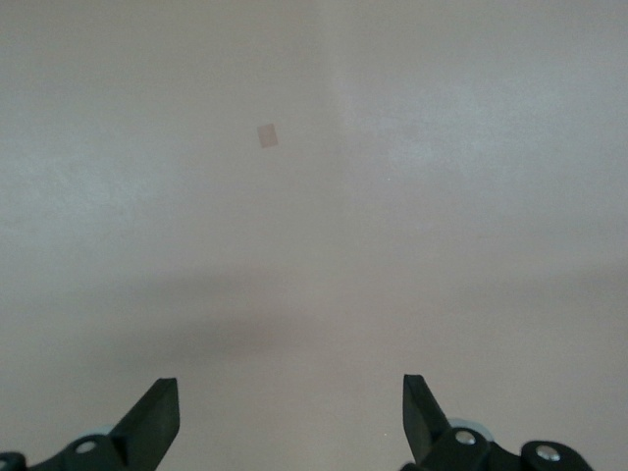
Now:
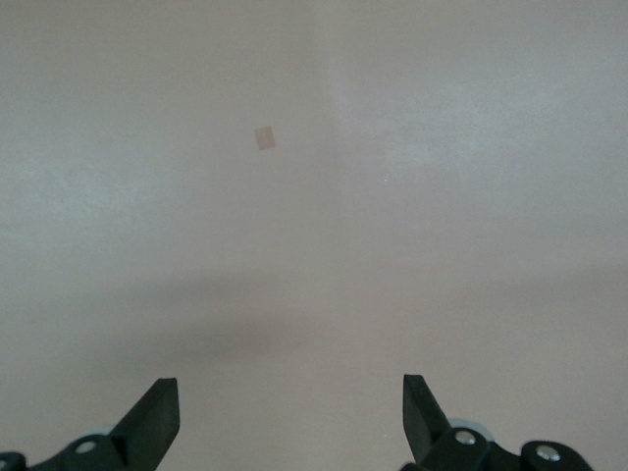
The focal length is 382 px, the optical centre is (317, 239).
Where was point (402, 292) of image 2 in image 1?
[404, 292]
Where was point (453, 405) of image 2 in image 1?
[454, 405]
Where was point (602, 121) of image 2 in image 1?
[606, 122]
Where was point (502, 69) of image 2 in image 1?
[506, 68]
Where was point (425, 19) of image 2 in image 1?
[429, 17]
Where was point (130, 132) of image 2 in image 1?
[132, 129]
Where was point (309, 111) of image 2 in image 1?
[312, 109]
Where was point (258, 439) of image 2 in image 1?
[258, 438]
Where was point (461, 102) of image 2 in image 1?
[465, 102]
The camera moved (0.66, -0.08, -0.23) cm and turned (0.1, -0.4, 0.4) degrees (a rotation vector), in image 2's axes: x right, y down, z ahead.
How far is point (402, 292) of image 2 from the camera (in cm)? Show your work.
Match in image 1: (404, 292)
Lens distortion: small
With the camera's turn undone = (404, 292) rotated by (-0.1, 0.4, -0.4) degrees = (407, 292)
Disparity in x = 407 − 402 = 5 px, too small to triangulate
Estimated depth ≈ 54.7 cm
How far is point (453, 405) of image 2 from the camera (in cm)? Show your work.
Match in image 1: (454, 405)
Lens distortion: small
With the camera's turn undone = (454, 405) rotated by (-0.1, 0.4, -0.4) degrees = (458, 405)
Disparity in x = 458 − 453 = 5 px, too small to triangulate
Estimated depth ≈ 56.7 cm
